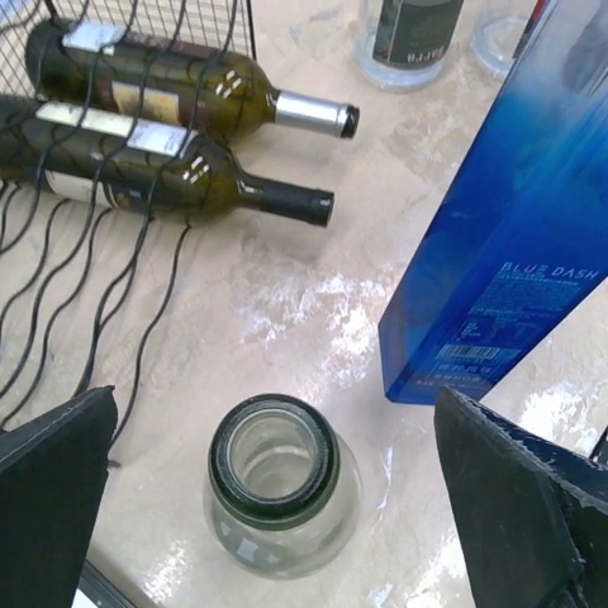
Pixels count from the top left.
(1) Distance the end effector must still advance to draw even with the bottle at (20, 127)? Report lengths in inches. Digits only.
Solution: 12.2
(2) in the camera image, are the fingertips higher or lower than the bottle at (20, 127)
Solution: lower
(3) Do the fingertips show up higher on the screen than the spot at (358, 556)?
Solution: yes
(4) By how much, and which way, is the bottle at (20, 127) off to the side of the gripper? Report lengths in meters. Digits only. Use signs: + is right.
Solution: -0.213
